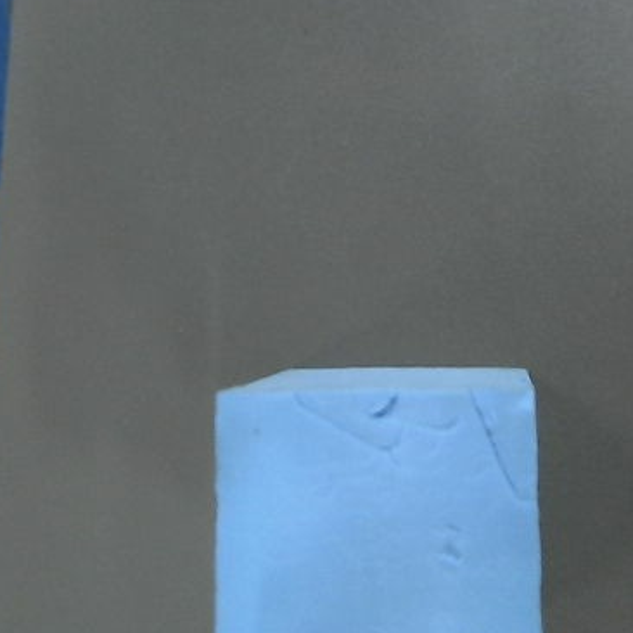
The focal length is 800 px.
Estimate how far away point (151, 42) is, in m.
0.219
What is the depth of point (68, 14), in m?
0.224
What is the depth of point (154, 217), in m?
0.213
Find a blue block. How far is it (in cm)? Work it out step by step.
Pixel: (376, 488)
Opposite edges: (218, 502), (535, 502)
Apparent span = 535 - 218 = 317 px
Physical span ~ 4.8 cm
Depth = focal length * physical span / apparent span = 800 * 4.8 / 317 = 12.1 cm
